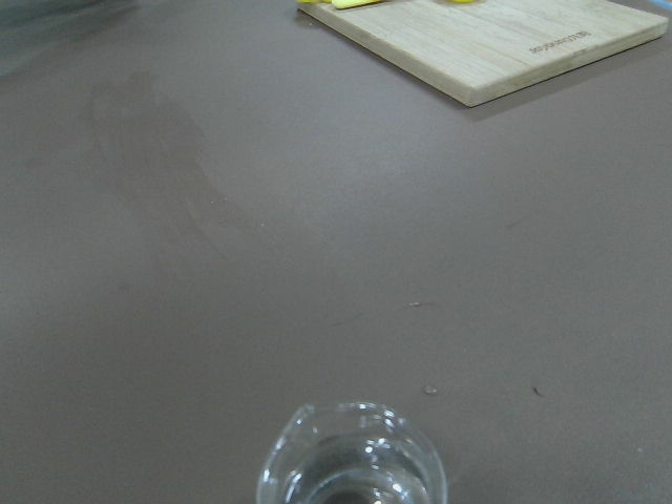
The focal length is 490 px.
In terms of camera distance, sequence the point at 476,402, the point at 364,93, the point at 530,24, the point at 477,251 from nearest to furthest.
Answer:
the point at 476,402 → the point at 477,251 → the point at 364,93 → the point at 530,24

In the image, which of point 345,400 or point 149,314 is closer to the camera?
point 345,400

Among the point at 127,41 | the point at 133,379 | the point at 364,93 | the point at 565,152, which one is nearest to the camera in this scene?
the point at 133,379

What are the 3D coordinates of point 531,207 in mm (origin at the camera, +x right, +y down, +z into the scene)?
(119, -26, 298)

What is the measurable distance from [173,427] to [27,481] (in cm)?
6.0

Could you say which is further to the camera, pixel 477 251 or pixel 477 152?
pixel 477 152

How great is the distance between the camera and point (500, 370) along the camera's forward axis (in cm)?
21.8

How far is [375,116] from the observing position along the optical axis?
39.5 centimetres

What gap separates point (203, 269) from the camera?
27.9cm

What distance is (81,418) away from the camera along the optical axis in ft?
0.708

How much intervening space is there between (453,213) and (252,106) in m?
0.217

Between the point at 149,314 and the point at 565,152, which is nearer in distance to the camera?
the point at 149,314

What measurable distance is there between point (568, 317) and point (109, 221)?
0.280 m

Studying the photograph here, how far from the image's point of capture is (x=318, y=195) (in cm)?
32.2

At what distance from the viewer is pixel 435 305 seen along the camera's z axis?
0.248 m

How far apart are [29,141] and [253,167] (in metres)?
0.206

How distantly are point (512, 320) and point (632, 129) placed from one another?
0.211m

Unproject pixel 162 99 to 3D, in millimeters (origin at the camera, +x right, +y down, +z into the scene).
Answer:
(-161, -139, 446)

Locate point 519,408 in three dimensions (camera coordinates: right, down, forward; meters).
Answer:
(0.077, 0.067, 0.204)

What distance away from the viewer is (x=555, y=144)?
345mm

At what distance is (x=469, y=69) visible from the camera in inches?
15.90

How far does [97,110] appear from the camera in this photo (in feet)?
1.437

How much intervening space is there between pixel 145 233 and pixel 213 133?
0.400ft
